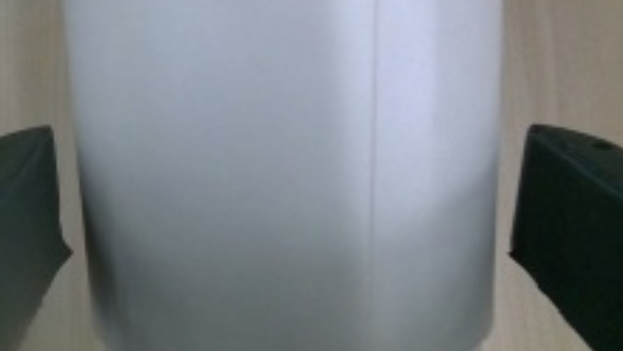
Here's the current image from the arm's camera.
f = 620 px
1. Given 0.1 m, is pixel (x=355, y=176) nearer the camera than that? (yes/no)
yes
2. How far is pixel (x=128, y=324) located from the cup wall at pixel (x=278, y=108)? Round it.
roughly 0.04 m
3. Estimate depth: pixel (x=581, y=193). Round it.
roughly 0.09 m
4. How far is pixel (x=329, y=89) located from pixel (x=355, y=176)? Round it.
roughly 0.01 m
